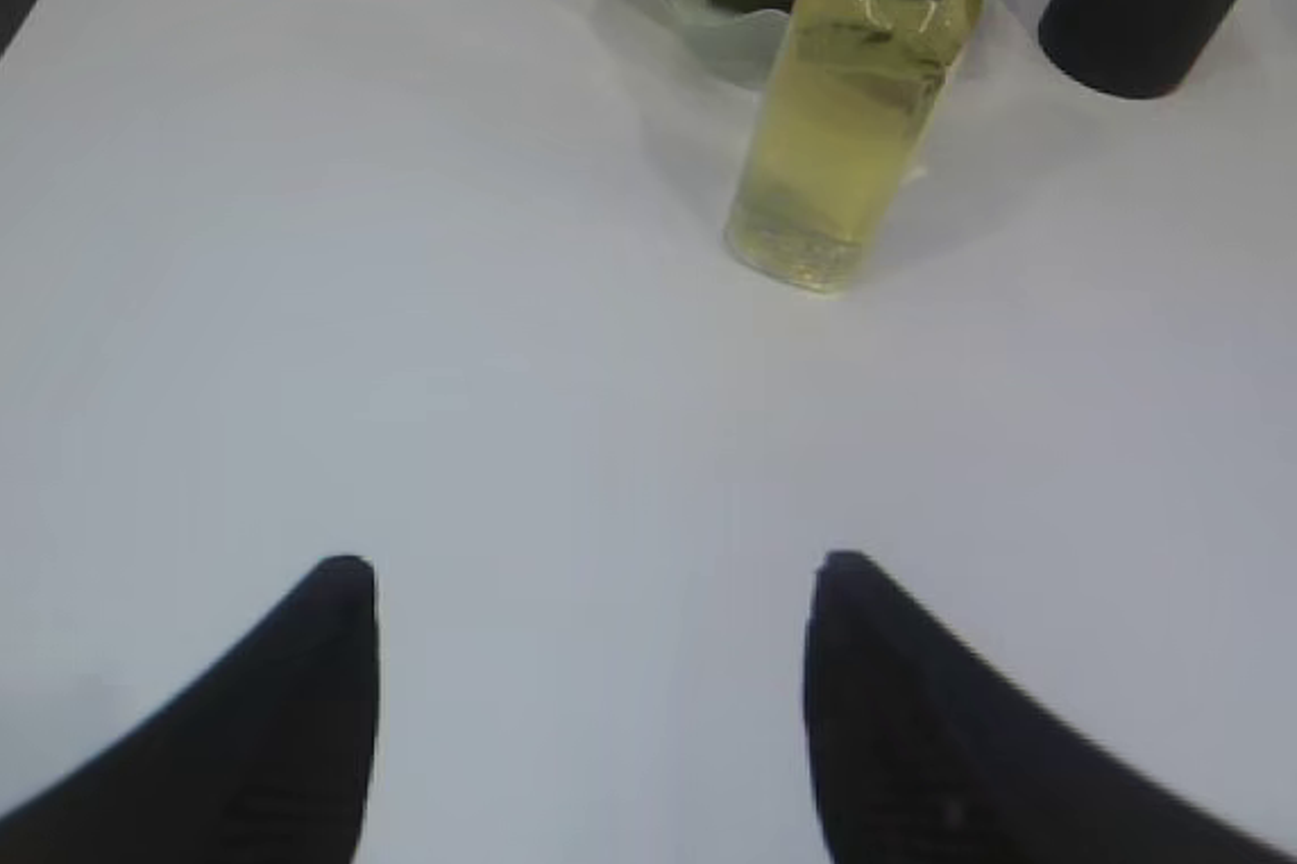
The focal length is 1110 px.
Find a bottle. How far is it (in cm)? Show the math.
Position in the image: (885, 10)
Edges: (792, 11), (946, 72)
Apparent span = √((946 − 792)² + (72 − 11)²) = 166 px
Actual span ≈ 5.7 cm
Depth = focal length × actual span ÷ apparent span = 1110 × 5.7 ÷ 166 = 38.1 cm
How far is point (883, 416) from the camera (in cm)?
43.5
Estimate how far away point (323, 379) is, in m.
0.42
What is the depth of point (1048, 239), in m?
0.50
